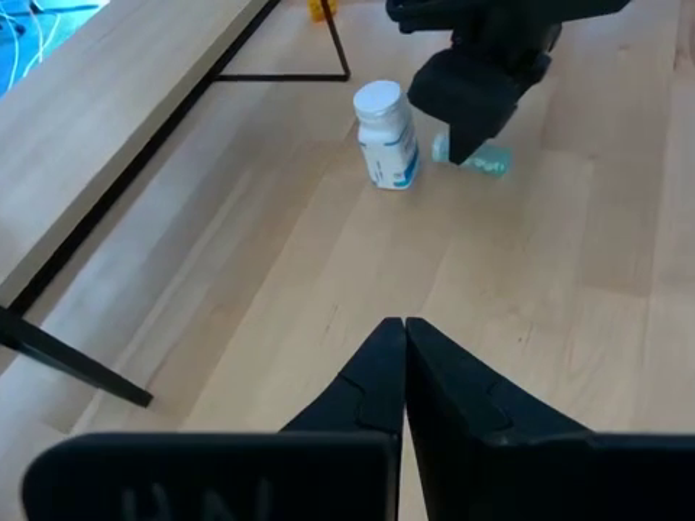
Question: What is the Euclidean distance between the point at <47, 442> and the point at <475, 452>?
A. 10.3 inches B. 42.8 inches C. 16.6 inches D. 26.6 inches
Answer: C.

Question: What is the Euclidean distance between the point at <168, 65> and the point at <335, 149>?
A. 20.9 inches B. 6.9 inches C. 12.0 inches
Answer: B.

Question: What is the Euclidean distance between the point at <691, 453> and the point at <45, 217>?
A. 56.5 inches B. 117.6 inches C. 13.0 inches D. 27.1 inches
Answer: C.

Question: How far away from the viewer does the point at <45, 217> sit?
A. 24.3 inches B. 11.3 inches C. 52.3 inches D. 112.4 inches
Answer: B.

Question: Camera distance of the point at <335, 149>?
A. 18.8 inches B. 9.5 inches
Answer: A.

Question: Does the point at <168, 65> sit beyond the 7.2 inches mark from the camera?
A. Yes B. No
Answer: A.

